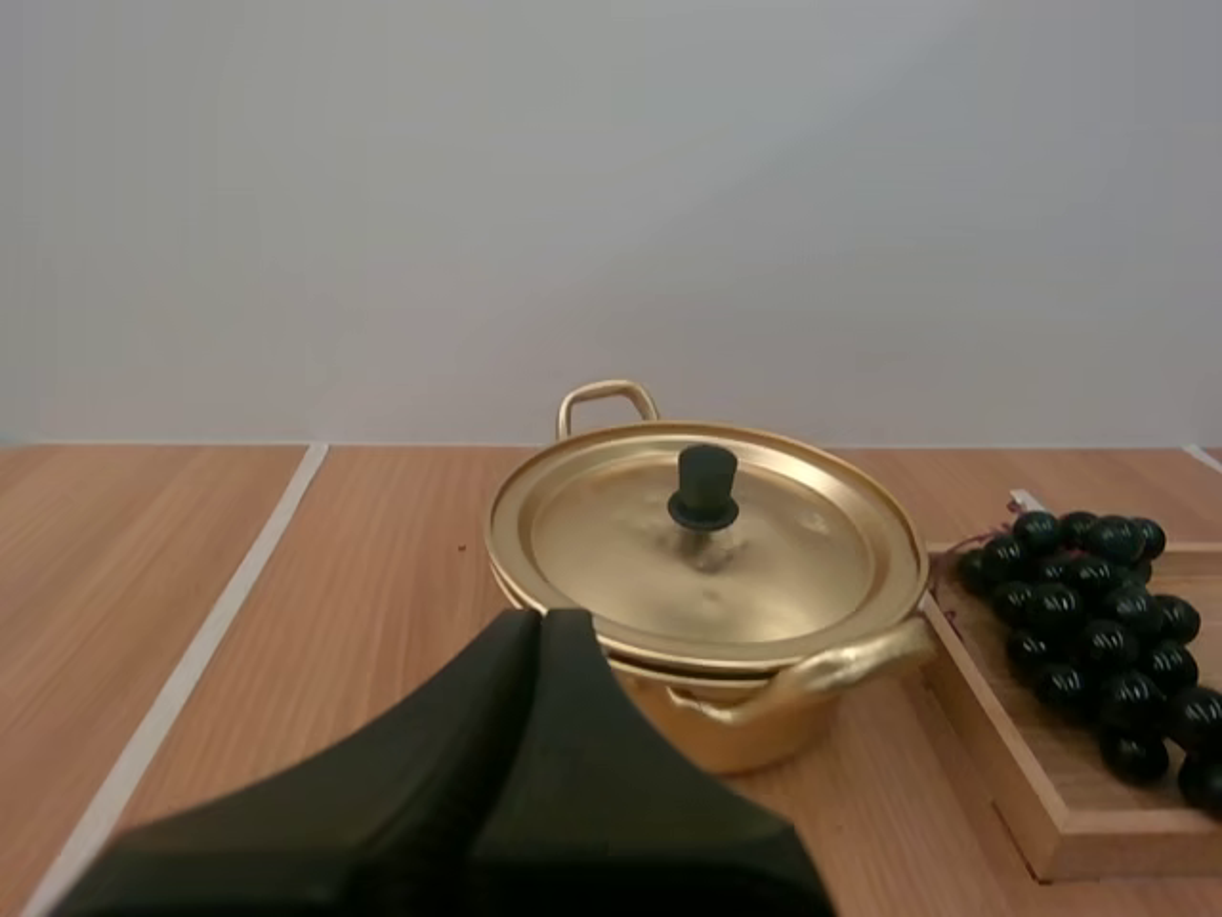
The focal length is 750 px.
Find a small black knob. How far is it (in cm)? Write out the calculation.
Location: (705, 490)
Edge pixels: (703, 444), (703, 533)
Apparent span = 533 - 444 = 89 px
Actual span ≈ 3.5 cm
Depth = focal length * actual span / apparent span = 750 * 3.5 / 89 = 29.5 cm
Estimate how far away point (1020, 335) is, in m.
0.486
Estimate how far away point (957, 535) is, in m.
0.426
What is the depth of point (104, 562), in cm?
37.1
